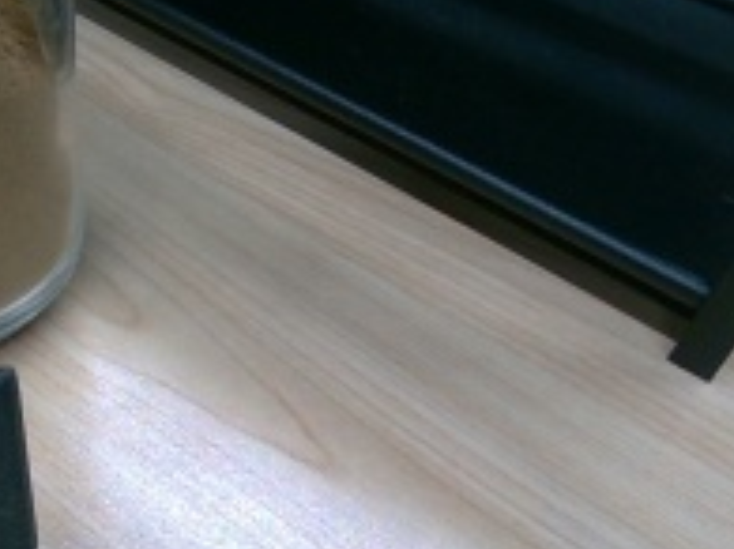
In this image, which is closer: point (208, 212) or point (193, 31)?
point (208, 212)
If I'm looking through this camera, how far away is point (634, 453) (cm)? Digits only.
16.1
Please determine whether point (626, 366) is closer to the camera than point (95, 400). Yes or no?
no
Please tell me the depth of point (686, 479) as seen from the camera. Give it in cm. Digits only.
15.8
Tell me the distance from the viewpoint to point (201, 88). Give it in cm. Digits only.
23.5
